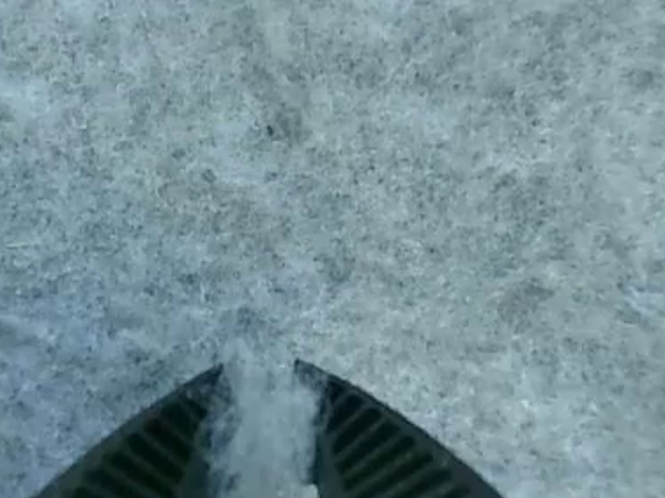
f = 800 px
The spot at (299, 264) — depth? About 14.0 cm.
I want to know how far the spot at (225, 20) is from the camera. About 14.6 cm.
How far into the scene is the spot at (126, 399), counting from the camera? About 13.6 cm.
Tell me the distance from the viewpoint to the spot at (577, 495). About 13.4 cm.
Measure how far the spot at (598, 484) and the spot at (225, 20) are from each other. About 10.3 cm.
Distance of the spot at (598, 484) from the lens? About 13.5 cm.
Estimate depth: the spot at (660, 292). About 13.9 cm.
